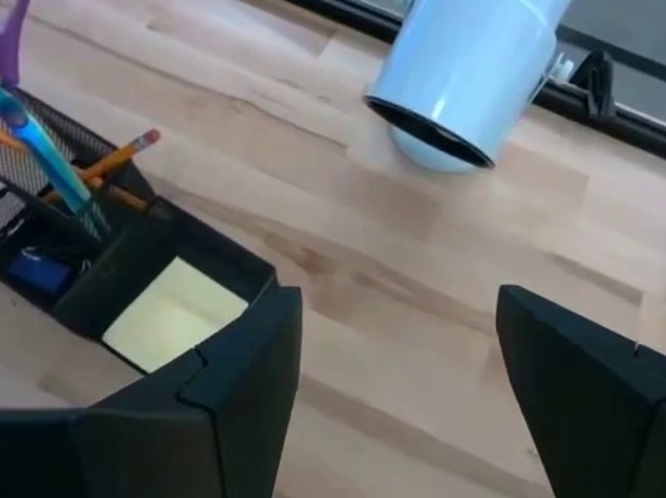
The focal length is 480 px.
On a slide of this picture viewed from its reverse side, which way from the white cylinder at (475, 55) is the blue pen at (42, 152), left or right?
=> Right
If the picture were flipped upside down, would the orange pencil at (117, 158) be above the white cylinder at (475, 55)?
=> Yes
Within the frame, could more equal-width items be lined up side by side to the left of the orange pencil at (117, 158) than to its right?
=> No
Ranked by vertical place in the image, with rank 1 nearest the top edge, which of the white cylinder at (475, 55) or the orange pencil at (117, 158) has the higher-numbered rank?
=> The orange pencil
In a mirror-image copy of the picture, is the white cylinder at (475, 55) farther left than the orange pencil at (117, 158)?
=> Yes
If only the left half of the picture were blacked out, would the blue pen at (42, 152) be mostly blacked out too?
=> Yes
